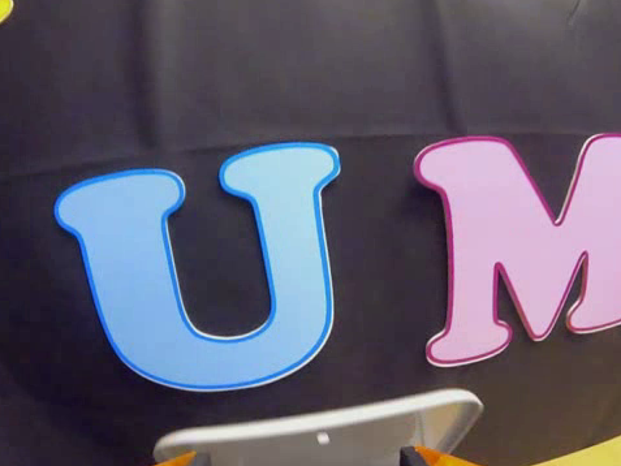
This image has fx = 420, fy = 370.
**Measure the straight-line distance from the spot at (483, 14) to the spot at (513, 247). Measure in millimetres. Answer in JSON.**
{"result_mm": 347}

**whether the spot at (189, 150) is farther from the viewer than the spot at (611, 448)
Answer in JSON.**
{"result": false}

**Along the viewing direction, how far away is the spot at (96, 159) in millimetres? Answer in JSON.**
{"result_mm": 440}

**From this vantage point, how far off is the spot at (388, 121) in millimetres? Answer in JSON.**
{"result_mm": 453}

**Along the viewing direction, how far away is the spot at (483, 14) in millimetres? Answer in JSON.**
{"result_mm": 443}

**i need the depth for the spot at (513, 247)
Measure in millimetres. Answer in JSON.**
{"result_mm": 465}

